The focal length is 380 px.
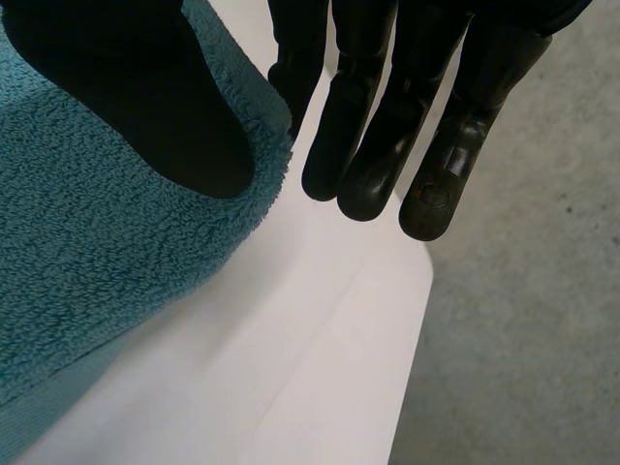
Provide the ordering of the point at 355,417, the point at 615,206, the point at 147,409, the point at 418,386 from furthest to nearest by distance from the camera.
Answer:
1. the point at 418,386
2. the point at 615,206
3. the point at 355,417
4. the point at 147,409

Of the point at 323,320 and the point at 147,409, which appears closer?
the point at 147,409

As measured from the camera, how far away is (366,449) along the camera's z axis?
306mm

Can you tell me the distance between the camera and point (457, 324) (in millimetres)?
674

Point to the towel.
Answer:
[88, 252]

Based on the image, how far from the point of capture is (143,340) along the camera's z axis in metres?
0.193

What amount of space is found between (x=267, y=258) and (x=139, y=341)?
0.400 ft

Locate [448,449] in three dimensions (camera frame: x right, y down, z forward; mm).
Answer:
(292, 456, 781)

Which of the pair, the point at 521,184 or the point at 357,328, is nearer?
the point at 357,328

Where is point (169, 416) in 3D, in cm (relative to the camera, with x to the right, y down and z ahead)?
(-6.8, 9.3, 18.8)

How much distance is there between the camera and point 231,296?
25.0cm

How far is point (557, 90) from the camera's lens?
0.495m

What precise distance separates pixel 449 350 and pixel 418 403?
0.152 metres

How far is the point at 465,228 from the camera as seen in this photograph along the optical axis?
0.608m

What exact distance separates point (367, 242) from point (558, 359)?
43.6 cm

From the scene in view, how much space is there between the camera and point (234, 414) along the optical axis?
218mm

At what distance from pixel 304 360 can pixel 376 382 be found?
10.6 centimetres

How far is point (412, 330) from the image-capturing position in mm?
465
